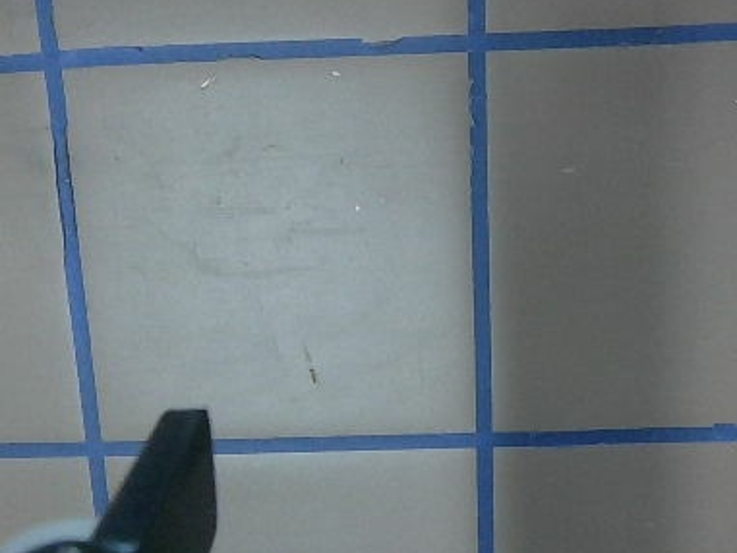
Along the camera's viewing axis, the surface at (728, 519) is 555 millimetres out.
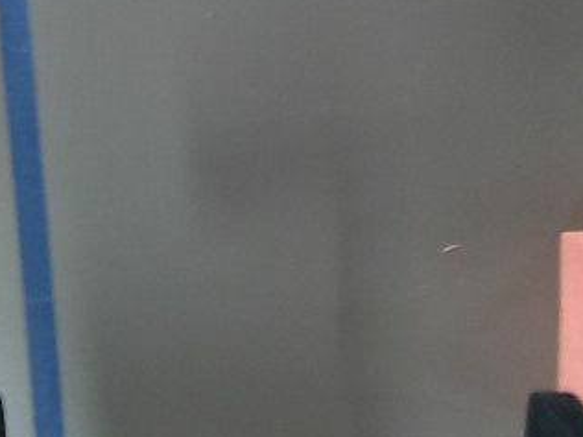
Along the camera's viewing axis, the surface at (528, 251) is 275 millimetres out.
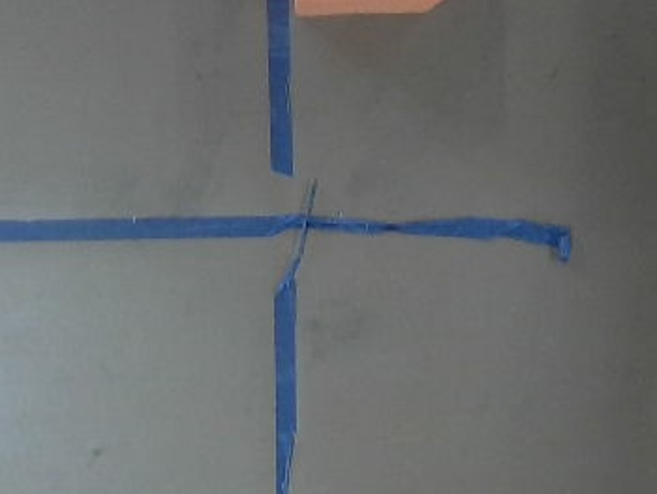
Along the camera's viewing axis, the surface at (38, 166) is 401 millimetres out.
